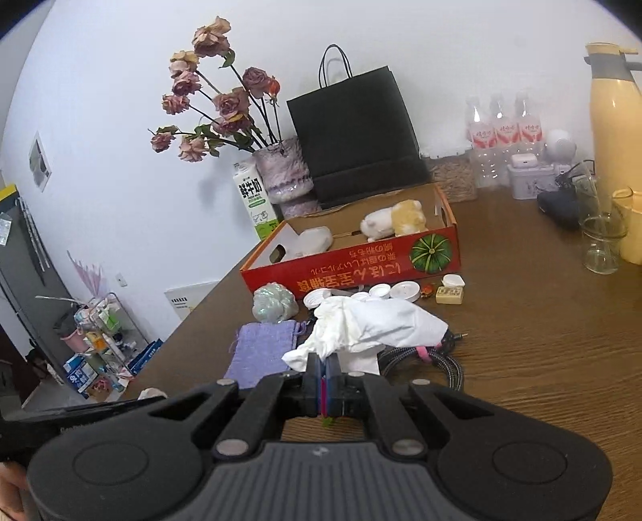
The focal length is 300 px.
### Give me the depth of the large tissue near [369, 325]. In centimetres, please. Round it. Digits only.
15

### What depth does the camera see the spot at [469, 224] at? In centimetres, please. Round it. Digits only.
48

### Is the spot at [127, 71] located more distant from the camera compared to the spot at [401, 174]? (Y/N)
Y

